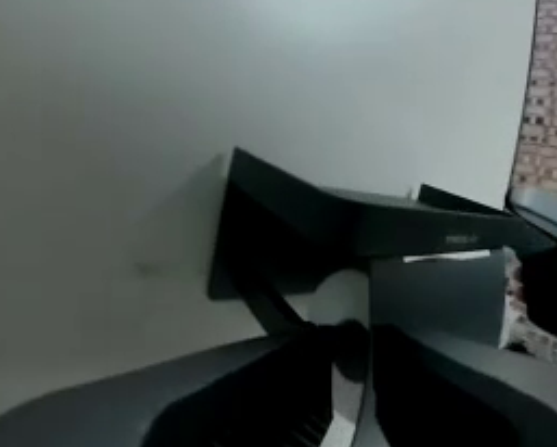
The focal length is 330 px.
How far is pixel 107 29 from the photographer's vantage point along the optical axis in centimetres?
14.2

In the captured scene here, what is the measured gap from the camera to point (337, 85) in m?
0.210

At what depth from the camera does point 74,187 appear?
15.7 cm

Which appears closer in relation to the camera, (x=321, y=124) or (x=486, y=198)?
(x=321, y=124)

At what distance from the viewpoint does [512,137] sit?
358 mm

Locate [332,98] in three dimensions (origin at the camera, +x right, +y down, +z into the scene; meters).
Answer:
(0.035, -0.086, 0.212)

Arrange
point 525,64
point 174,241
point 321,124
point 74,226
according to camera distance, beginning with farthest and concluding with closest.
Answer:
1. point 525,64
2. point 321,124
3. point 174,241
4. point 74,226

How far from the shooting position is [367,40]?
0.212m

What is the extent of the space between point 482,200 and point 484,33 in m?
0.202

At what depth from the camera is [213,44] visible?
0.548 ft

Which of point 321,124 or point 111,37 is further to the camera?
point 321,124

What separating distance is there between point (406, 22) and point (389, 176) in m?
0.133

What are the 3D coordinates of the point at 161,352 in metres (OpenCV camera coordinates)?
(-0.072, 0.079, 0.199)

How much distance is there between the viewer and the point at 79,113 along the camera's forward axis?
0.148 metres

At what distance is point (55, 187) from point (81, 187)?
1.3 cm

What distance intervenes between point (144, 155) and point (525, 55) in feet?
1.602

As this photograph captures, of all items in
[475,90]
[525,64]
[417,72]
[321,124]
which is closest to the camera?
[321,124]

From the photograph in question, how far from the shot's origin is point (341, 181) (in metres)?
0.234

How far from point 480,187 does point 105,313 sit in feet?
1.245

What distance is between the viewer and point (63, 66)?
139 mm

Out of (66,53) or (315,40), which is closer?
(66,53)

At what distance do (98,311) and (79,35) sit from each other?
5.51 inches

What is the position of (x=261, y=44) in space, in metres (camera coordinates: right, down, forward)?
(-0.014, -0.105, 0.179)
